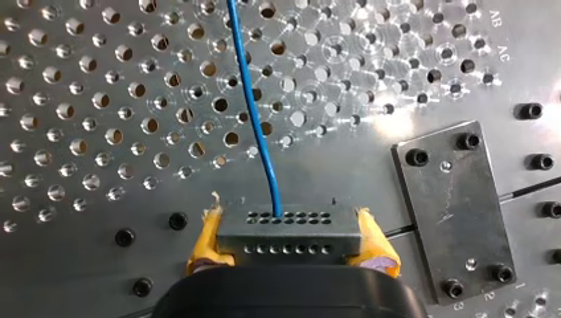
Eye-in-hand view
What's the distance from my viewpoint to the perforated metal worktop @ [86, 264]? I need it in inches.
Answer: 8.9
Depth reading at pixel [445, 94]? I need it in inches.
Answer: 9.0
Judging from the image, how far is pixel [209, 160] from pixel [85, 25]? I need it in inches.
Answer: 3.8
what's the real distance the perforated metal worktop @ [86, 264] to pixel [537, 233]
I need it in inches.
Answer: 10.4
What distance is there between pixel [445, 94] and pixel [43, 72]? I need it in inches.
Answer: 8.7
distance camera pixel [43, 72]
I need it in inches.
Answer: 8.4
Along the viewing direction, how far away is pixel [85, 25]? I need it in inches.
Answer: 8.3
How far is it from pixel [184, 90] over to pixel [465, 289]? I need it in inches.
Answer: 7.8
